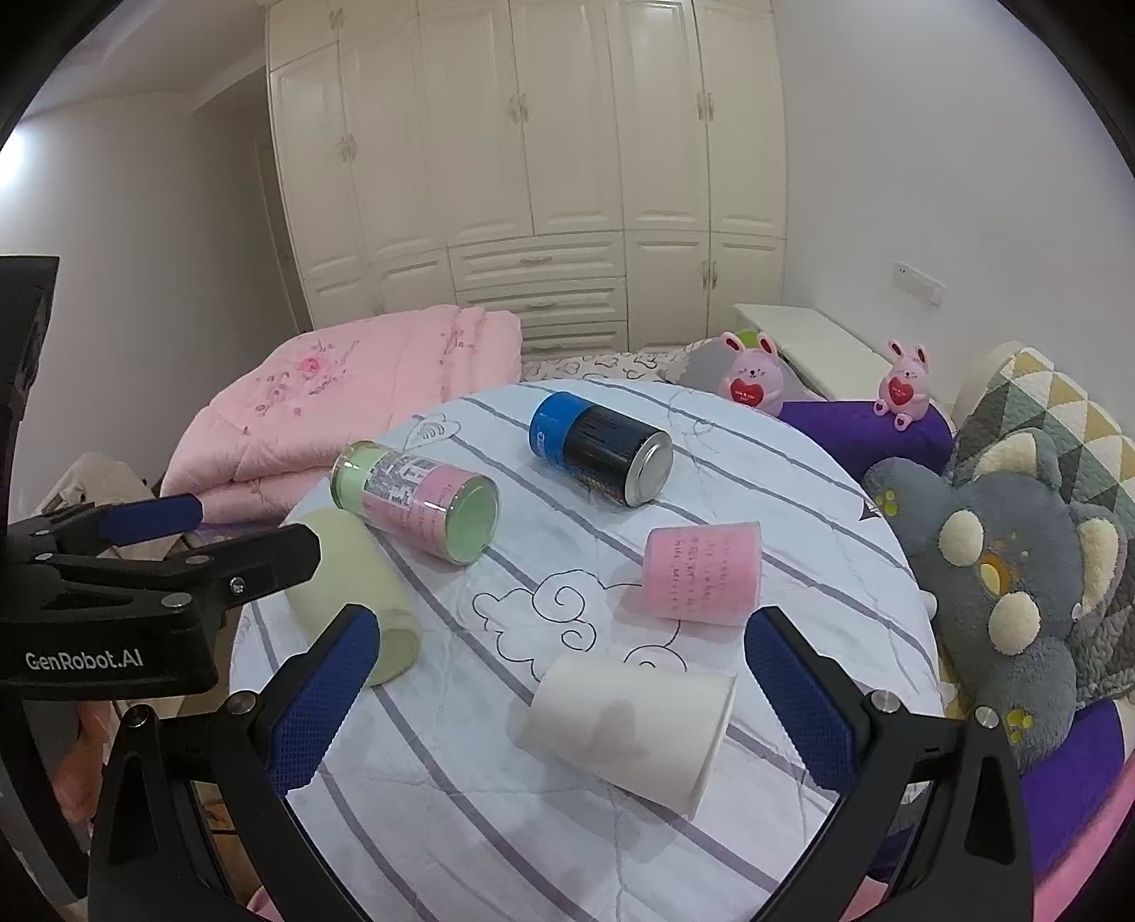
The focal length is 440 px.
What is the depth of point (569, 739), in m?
0.170
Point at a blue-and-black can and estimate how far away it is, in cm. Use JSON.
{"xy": [621, 456], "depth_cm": 31.9}
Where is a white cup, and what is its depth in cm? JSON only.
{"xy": [644, 728], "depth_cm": 15.5}
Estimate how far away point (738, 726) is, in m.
0.198
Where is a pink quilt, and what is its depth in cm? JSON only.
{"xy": [250, 456], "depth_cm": 80.2}
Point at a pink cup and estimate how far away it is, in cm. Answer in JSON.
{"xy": [699, 571], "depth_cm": 23.0}
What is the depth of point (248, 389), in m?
0.971
